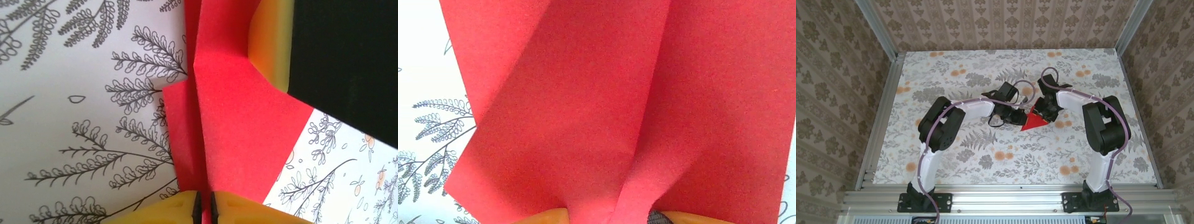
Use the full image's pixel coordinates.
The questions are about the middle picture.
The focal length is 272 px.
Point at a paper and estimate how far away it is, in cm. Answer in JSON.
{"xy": [619, 67], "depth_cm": 7.3}
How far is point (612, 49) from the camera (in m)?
0.07
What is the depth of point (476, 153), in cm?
9.4
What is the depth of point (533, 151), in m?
0.09
